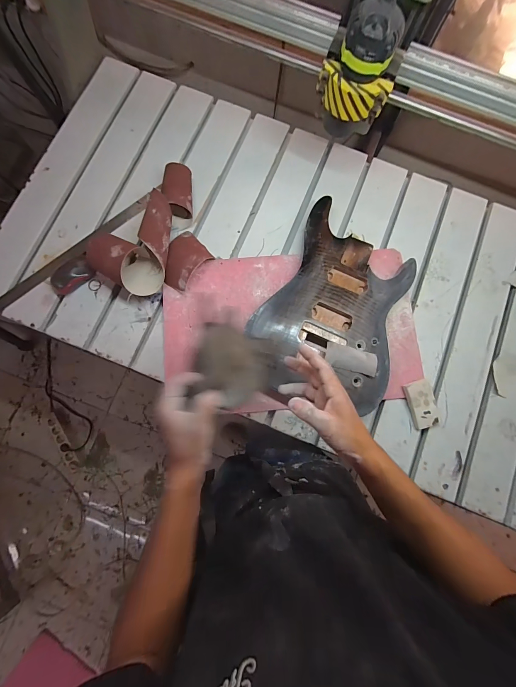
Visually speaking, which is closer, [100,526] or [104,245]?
[104,245]

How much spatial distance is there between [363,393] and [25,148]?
192.9 centimetres

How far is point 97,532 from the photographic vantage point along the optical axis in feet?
4.182

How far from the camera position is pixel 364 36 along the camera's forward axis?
1.274ft

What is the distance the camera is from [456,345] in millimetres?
648

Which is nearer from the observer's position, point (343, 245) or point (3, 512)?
point (343, 245)

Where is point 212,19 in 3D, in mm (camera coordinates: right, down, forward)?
(-91, -648, 564)

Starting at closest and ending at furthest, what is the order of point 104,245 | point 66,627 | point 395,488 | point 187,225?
point 395,488 < point 104,245 < point 187,225 < point 66,627

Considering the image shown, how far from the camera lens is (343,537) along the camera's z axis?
330 millimetres

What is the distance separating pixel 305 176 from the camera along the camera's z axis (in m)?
0.687

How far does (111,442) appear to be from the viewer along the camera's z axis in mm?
1341

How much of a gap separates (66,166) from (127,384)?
962 mm

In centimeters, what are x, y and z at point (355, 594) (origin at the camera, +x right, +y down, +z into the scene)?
(8.1, 21.0, 24.7)

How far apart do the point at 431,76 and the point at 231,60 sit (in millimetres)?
560

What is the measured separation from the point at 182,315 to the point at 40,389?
119.8cm

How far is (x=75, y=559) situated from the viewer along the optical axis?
4.056 feet

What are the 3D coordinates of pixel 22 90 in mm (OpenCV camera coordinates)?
(-935, -1006, 1112)

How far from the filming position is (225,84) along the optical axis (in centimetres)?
83.2

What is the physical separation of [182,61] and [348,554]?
1.182 metres

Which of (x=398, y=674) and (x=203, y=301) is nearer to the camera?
(x=398, y=674)

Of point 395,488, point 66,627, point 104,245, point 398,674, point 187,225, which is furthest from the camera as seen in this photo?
point 66,627

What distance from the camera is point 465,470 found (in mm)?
608

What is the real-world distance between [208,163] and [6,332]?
130.3 centimetres
